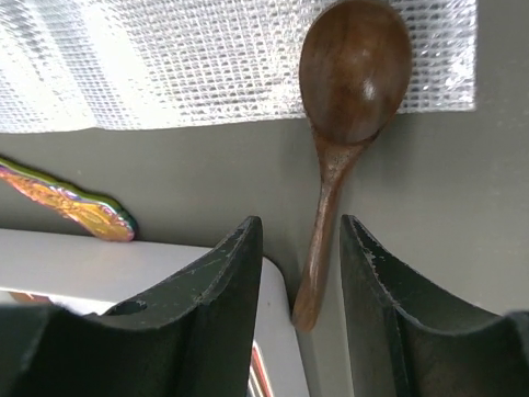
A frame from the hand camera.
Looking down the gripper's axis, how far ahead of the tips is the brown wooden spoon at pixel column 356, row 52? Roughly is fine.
2 cm.
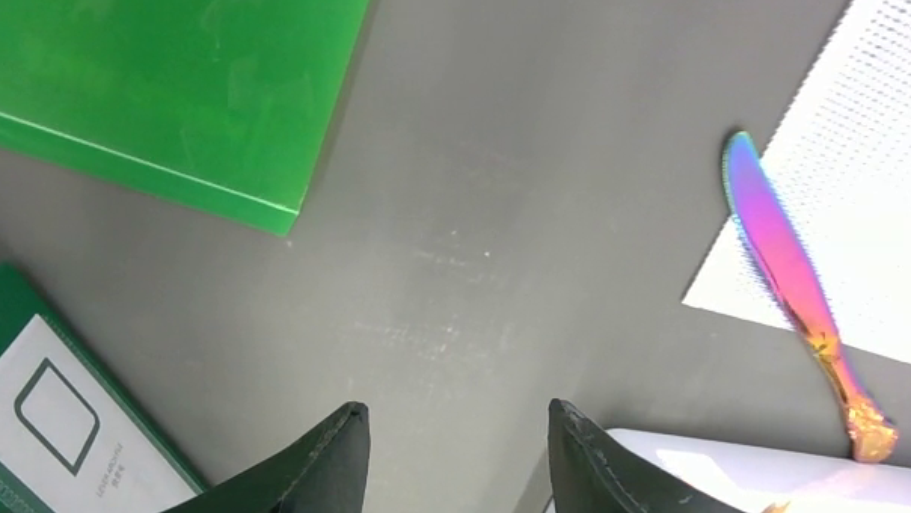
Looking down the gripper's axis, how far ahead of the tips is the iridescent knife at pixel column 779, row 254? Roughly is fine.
9 cm.
